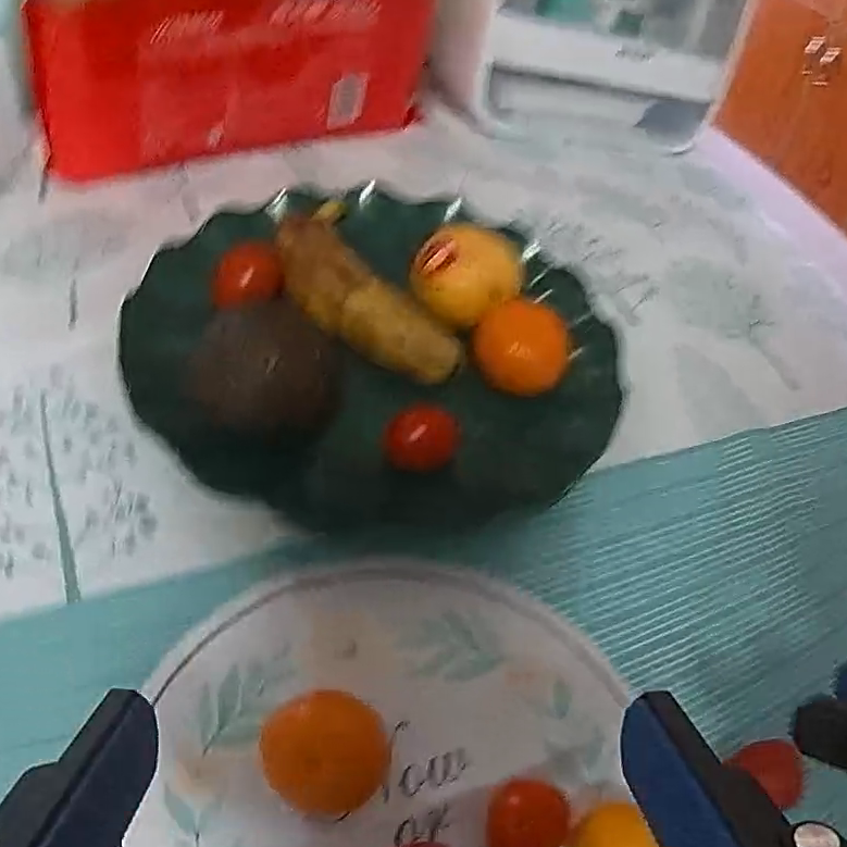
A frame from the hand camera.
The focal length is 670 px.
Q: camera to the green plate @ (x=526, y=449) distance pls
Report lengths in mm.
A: It's 292 mm away.
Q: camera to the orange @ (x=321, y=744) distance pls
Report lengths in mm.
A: It's 190 mm away.
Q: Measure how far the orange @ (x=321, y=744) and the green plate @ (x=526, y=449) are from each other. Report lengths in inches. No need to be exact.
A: roughly 6 in
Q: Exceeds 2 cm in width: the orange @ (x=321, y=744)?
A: Yes.
